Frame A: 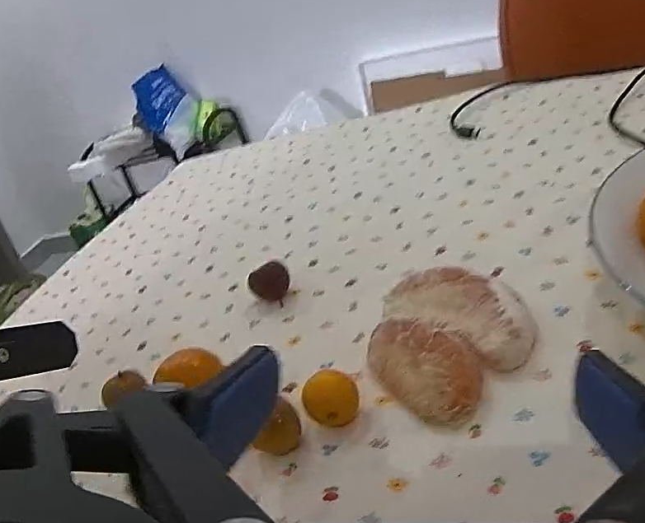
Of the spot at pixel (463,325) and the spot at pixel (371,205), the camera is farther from the spot at pixel (371,205).
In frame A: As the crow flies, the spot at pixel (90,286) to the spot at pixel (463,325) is 0.34 m.
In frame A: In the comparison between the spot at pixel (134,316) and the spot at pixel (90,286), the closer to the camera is the spot at pixel (134,316).
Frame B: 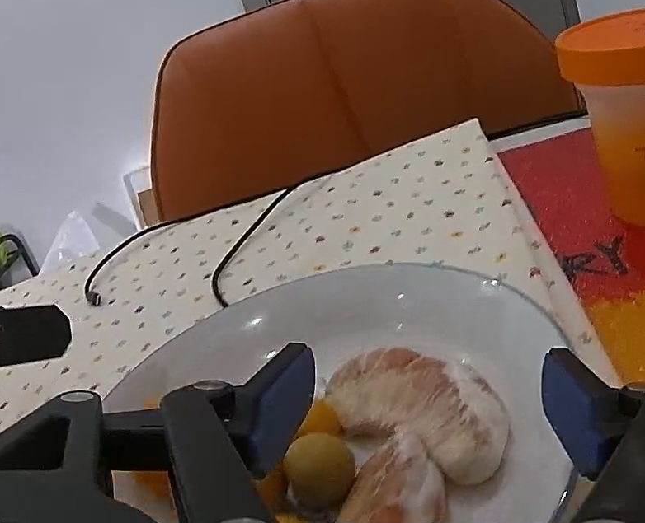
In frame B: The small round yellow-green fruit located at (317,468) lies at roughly 0.20 m from the camera.
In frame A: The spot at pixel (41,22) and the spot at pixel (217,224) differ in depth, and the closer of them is the spot at pixel (217,224).
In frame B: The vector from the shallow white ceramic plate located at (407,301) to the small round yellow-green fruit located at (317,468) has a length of 0.09 m.
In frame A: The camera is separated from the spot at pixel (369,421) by 0.26 m.
